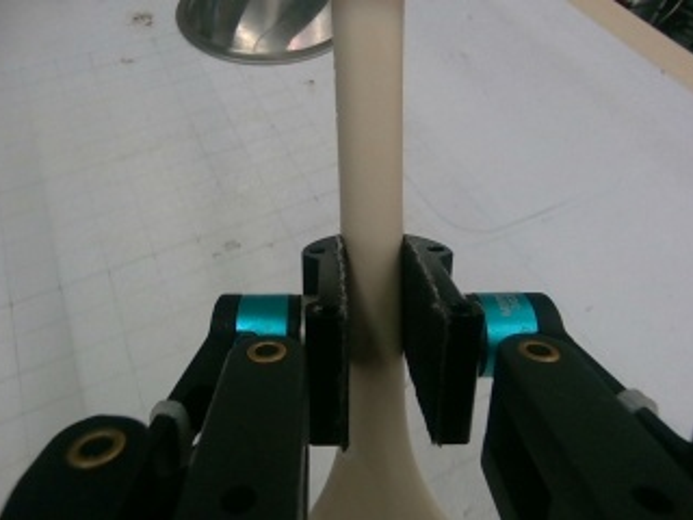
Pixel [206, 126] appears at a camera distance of 11.8 inches.
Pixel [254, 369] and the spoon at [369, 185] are 1.8 inches apart.
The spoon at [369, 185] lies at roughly 3.8 inches from the camera.
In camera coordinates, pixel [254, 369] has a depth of 2.5 inches.
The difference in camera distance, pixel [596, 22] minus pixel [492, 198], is 4.4 inches.
